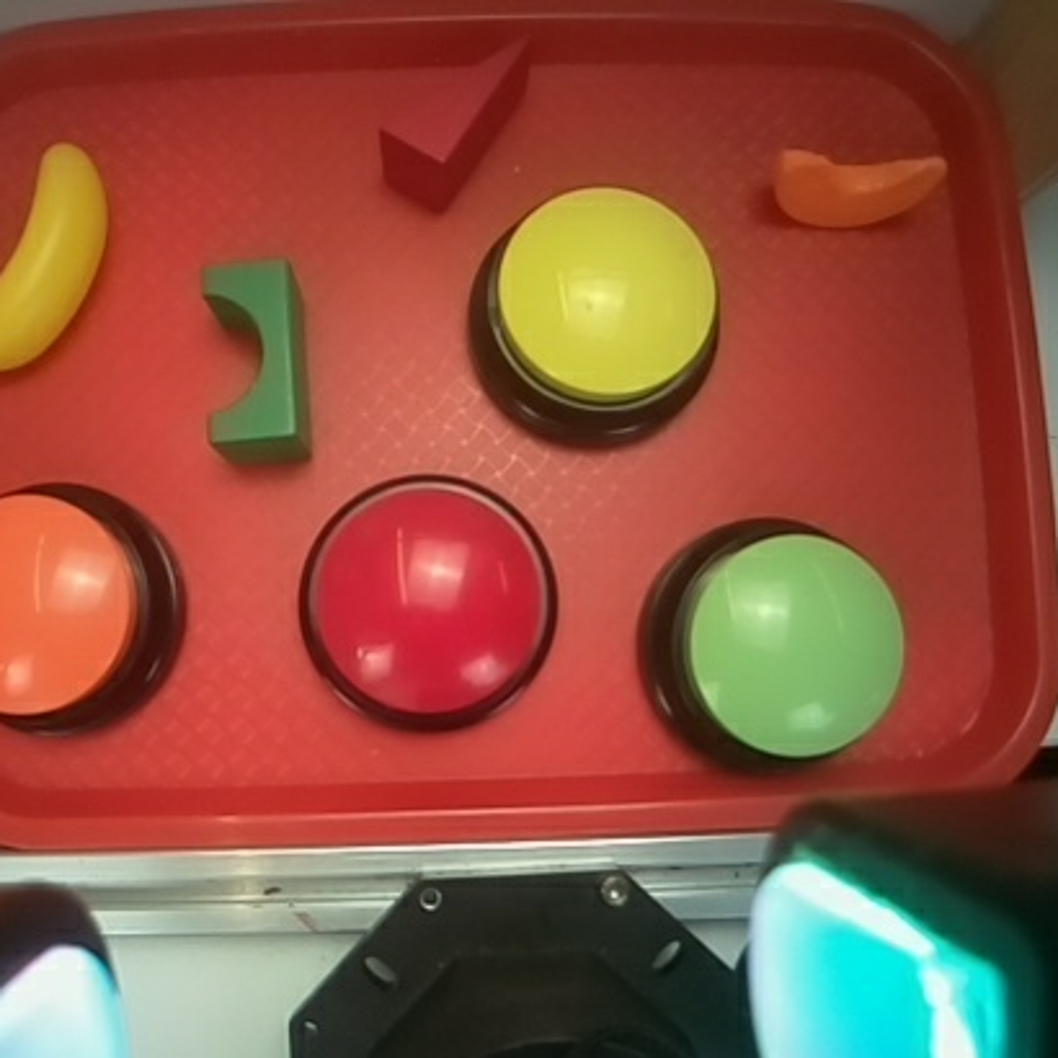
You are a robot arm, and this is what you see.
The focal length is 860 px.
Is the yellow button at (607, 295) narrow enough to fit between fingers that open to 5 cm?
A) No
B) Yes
A
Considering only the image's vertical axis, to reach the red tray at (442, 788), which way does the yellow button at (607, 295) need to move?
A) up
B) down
B
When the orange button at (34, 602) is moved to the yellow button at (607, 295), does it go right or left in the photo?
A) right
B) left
A
